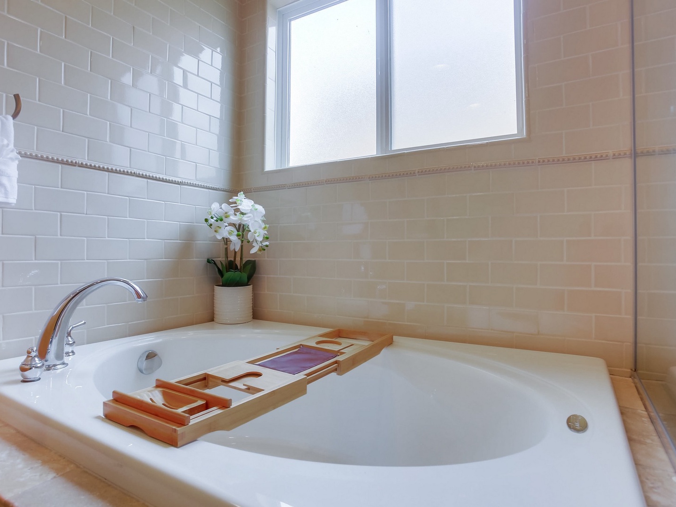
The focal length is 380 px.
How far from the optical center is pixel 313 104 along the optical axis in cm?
216

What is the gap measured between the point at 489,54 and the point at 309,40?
41.6 inches

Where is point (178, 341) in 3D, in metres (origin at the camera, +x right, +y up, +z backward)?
(-0.68, -0.38, -1.65)

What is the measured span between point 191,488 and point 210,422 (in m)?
0.19

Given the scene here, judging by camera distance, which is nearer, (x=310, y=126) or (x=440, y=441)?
(x=440, y=441)

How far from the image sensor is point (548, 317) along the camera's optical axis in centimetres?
139

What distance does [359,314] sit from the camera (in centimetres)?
179

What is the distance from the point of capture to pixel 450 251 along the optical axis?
1564mm

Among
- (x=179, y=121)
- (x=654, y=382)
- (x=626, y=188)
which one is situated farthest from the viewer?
(x=179, y=121)

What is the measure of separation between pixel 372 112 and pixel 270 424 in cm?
152

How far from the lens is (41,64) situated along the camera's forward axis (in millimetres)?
1380

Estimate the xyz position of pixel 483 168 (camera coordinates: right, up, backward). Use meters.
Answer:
(0.58, 0.34, -1.50)

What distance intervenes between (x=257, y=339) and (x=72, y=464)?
952 mm

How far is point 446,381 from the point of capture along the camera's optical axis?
1276 mm

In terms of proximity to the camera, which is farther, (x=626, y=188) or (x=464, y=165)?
(x=464, y=165)

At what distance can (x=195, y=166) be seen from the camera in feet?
6.42

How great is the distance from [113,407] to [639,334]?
1.53 meters

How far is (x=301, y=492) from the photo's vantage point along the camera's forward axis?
1.88 feet

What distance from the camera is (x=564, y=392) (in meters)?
0.99

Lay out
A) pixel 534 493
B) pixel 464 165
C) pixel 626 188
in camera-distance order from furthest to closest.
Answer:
pixel 464 165
pixel 626 188
pixel 534 493

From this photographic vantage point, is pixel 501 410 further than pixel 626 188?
No

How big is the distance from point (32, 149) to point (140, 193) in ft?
1.35

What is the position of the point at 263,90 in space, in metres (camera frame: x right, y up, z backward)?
(-0.42, 0.91, -2.15)
